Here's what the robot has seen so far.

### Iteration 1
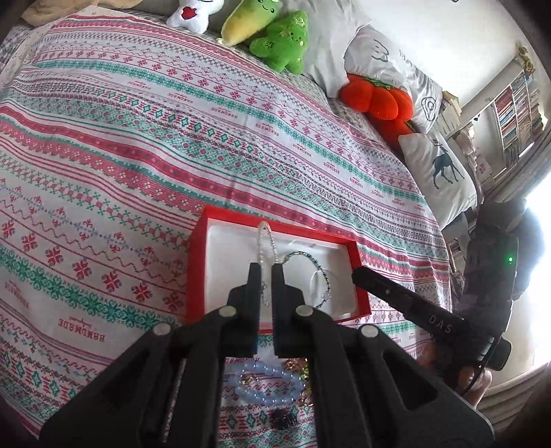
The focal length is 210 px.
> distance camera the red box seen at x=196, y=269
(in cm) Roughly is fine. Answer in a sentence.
The camera is separated from the red box seen at x=196, y=269 by 14 centimeters.
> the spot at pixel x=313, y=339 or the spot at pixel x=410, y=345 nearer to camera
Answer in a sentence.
Between the spot at pixel x=410, y=345 and the spot at pixel x=313, y=339, the nearer to the camera turns out to be the spot at pixel x=313, y=339.

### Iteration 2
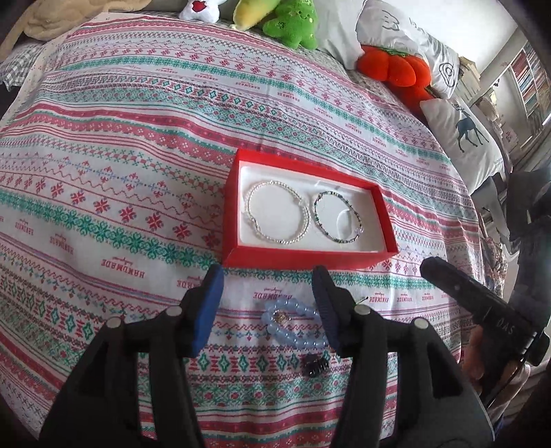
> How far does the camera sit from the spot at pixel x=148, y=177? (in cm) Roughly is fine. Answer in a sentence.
The distance from the camera to the spot at pixel x=148, y=177 comes out to 17 centimeters.
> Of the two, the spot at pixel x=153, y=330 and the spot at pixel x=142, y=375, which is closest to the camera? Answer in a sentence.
In the depth comparison of the spot at pixel x=153, y=330 and the spot at pixel x=142, y=375, the closer one is the spot at pixel x=153, y=330.
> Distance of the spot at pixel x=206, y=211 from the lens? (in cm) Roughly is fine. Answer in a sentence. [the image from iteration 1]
The range from the camera to the spot at pixel x=206, y=211 is 15 centimeters.

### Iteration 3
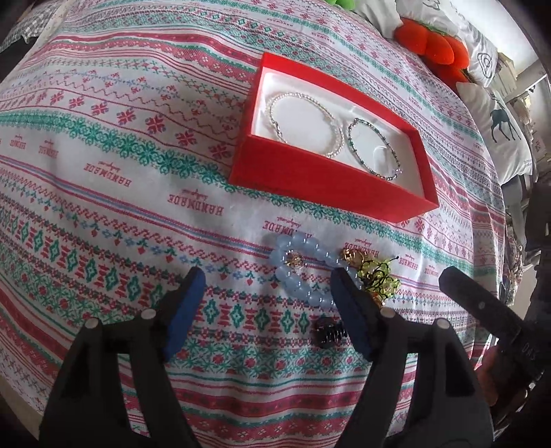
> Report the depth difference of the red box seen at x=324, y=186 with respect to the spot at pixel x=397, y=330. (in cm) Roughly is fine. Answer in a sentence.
Behind the spot at pixel x=397, y=330, at a greater camera distance, sits the red box seen at x=324, y=186, by 8 centimeters.
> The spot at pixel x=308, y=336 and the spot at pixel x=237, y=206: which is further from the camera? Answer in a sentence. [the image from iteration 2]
In terms of distance to the camera, between the spot at pixel x=308, y=336 and the spot at pixel x=237, y=206 the larger belongs to the spot at pixel x=308, y=336.
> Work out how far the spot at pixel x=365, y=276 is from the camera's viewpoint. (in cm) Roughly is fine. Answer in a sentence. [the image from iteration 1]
The spot at pixel x=365, y=276 appears at a camera distance of 17 centimeters.
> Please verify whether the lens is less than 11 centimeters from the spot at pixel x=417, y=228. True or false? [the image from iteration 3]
false
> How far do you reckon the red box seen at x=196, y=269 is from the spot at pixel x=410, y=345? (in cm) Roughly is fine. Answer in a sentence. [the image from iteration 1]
Measured point to point, the red box seen at x=196, y=269 and the spot at pixel x=410, y=345 are 40 centimeters apart.
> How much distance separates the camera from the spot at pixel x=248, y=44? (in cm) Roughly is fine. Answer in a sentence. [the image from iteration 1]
The distance from the camera to the spot at pixel x=248, y=44 comes out to 42 centimeters.
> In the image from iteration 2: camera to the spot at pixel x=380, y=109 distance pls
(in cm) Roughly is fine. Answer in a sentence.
The spot at pixel x=380, y=109 is at a depth of 40 centimeters.
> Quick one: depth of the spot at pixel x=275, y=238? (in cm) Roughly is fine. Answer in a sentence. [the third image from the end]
Looking through the camera, the spot at pixel x=275, y=238 is about 19 centimeters away.
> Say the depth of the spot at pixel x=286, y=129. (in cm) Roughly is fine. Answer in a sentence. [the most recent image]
Relative to the camera, the spot at pixel x=286, y=129 sits at a depth of 13 centimeters.
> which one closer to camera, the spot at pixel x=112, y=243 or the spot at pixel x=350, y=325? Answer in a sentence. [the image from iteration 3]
Of the spot at pixel x=112, y=243 and the spot at pixel x=350, y=325, the one in front from the camera's view is the spot at pixel x=350, y=325.
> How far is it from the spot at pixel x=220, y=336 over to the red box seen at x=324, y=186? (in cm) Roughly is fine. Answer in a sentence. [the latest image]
The distance separating the spot at pixel x=220, y=336 and the red box seen at x=324, y=186 is roughly 12 centimeters.
